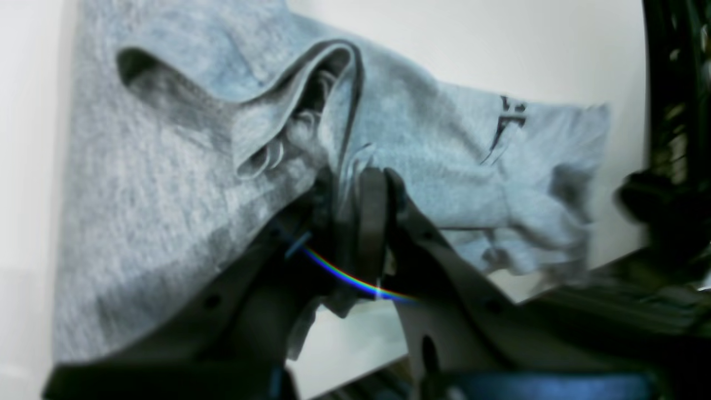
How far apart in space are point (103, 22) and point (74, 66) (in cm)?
2.3

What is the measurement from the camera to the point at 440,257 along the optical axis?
0.07m

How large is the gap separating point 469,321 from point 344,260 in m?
0.05

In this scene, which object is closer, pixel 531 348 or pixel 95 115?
pixel 531 348

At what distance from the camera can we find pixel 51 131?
0.13 meters

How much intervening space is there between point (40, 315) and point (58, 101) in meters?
0.10

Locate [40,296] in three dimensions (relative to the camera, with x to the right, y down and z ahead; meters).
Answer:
(-0.143, 0.042, 0.132)

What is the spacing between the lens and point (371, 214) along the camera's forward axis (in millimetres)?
95

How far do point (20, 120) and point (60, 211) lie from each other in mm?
44

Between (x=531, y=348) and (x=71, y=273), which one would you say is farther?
(x=71, y=273)

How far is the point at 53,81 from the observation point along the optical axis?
0.13 m

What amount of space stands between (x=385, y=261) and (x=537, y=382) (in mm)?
59

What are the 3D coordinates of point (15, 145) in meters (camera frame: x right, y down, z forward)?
(-0.151, -0.025, 0.128)

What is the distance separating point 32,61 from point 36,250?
3.28 inches

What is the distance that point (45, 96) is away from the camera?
0.434ft

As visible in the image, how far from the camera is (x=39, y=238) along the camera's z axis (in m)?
0.13

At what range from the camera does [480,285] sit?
0.07 meters

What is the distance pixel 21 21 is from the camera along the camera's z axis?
0.13 m

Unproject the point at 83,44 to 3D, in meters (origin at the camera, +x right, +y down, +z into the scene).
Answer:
(-0.121, -0.069, 0.129)

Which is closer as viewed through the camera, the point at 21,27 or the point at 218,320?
the point at 218,320

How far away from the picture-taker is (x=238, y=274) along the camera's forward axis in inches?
2.79
